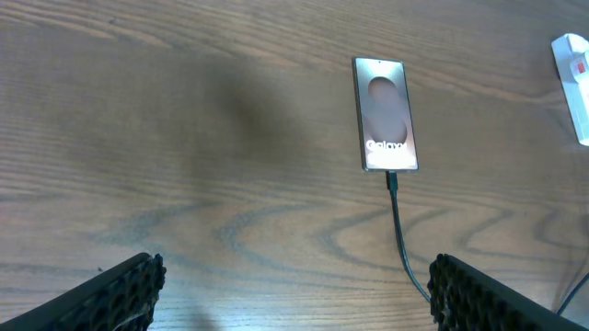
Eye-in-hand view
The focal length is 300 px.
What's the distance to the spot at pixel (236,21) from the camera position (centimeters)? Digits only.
38
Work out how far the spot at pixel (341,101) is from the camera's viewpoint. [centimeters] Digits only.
40
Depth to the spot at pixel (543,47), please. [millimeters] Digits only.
557
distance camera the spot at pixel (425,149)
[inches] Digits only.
16
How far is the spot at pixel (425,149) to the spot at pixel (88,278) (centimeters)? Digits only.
42
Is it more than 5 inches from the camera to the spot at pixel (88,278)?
yes
